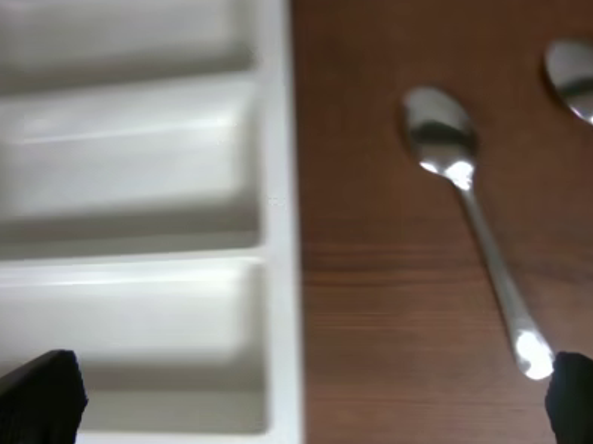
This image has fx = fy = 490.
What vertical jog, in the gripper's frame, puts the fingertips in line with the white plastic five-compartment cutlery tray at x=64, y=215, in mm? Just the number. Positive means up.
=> -85
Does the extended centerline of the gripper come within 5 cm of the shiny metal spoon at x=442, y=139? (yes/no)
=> No
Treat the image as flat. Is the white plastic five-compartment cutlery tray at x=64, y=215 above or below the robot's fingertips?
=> Above
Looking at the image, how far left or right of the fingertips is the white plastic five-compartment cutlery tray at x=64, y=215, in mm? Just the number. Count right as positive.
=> -176
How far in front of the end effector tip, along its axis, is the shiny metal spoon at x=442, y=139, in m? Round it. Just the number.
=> 0.23
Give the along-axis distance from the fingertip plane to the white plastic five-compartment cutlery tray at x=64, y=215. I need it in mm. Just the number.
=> 236
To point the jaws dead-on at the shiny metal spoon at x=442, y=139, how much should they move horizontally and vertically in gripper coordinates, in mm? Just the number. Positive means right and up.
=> [83, -25]
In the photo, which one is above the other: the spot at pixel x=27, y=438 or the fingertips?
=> The fingertips
